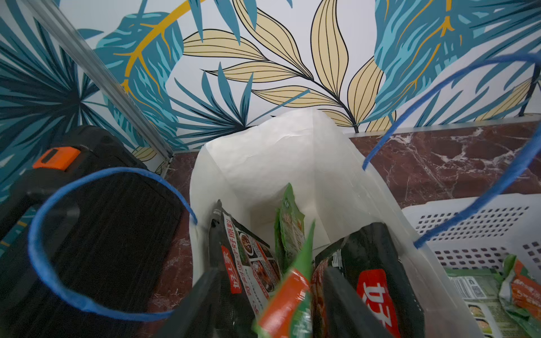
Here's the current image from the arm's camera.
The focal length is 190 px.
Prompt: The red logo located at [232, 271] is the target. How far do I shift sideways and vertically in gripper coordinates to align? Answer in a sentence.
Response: It's 41 mm to the left and 97 mm down in the gripper's frame.

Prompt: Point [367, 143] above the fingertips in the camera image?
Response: Yes.

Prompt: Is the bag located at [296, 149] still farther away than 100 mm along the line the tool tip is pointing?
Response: Yes

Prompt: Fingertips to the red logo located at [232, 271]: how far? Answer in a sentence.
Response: From the fingertips, the distance to the red logo located at [232, 271] comes to 128 mm.

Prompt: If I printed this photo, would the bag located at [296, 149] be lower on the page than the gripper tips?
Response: No.

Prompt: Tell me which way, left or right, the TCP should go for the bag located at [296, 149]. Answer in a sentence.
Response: Measured against the claw, the bag located at [296, 149] lies right.

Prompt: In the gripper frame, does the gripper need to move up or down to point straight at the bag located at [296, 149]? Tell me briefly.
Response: Move the gripper down.

